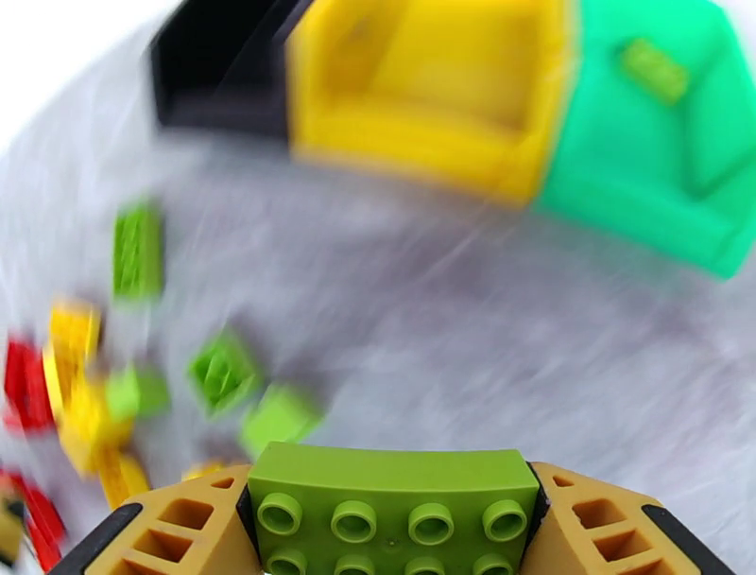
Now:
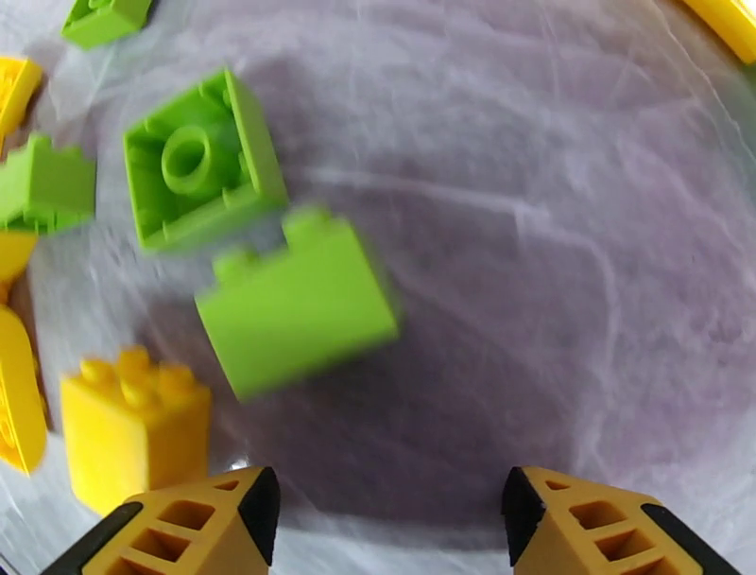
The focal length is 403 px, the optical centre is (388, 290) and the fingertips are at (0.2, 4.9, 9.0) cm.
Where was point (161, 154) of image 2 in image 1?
[205, 377]
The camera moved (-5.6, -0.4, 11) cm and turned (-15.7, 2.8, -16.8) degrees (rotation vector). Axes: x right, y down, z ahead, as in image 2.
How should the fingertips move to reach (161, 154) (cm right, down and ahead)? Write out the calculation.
Same point in image 1: (205, 377)
Lens distortion: too large to triangulate
Depth by eye: about 8.1 cm
Right of the camera: about -5.5 cm
Down from the camera: about -3.3 cm
From the fingertips = (right, down, depth) - fingertips = (-5.5, -3.3, 8.1) - (0.2, 4.9, 9.0) = (-5.7, -8.2, -0.9) cm
Between the fingers? no
